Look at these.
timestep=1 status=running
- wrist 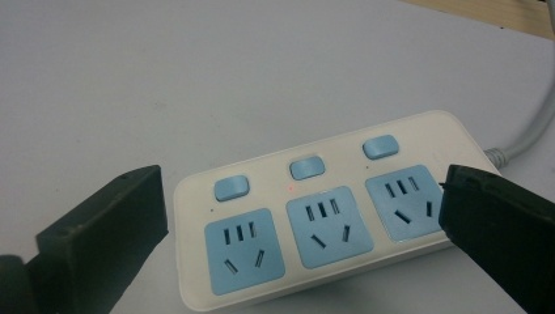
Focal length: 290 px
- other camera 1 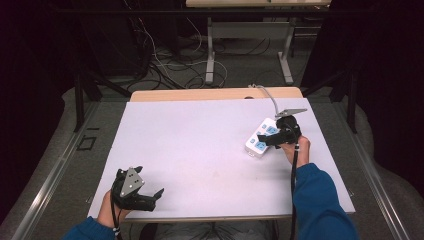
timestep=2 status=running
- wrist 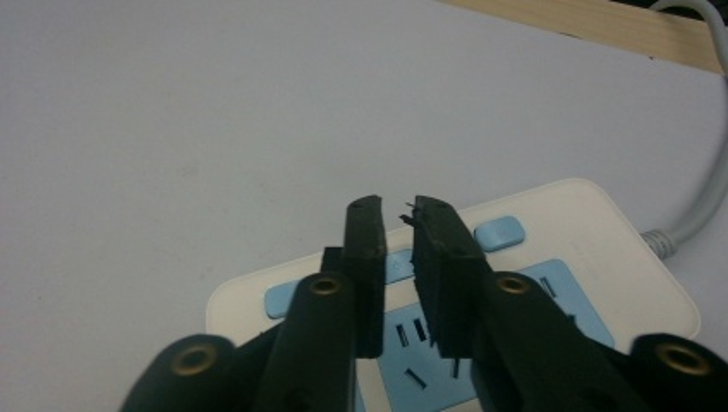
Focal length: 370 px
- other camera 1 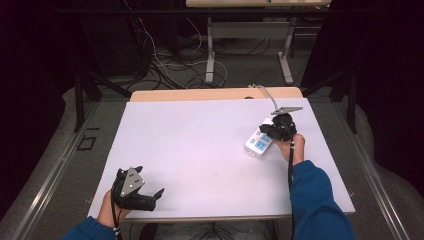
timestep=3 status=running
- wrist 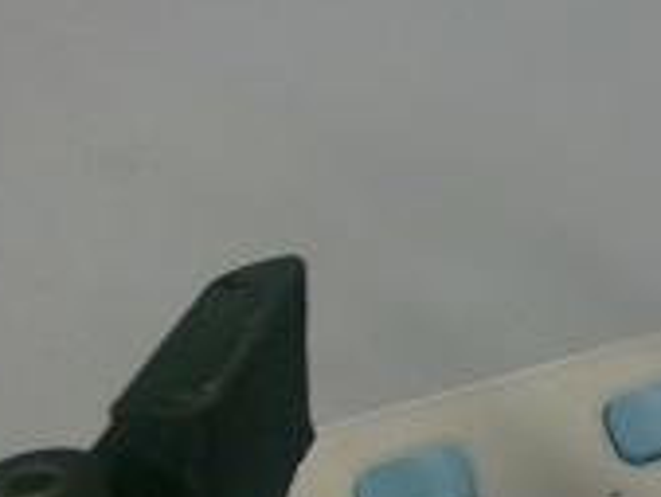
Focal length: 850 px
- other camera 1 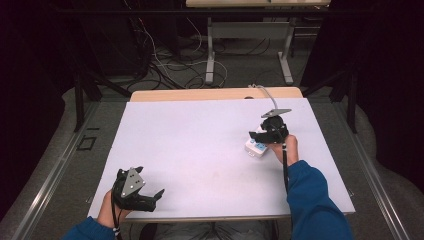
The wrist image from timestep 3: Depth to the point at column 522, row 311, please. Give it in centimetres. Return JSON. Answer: {"answer_cm": 18}
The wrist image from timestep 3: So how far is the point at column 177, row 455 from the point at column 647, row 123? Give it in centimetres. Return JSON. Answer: {"answer_cm": 17}
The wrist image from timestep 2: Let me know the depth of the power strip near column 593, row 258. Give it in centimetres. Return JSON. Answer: {"answer_cm": 14}
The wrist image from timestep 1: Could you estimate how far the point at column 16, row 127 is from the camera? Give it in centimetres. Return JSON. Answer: {"answer_cm": 23}
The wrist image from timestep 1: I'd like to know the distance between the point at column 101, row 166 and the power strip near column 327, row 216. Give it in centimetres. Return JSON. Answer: {"answer_cm": 17}
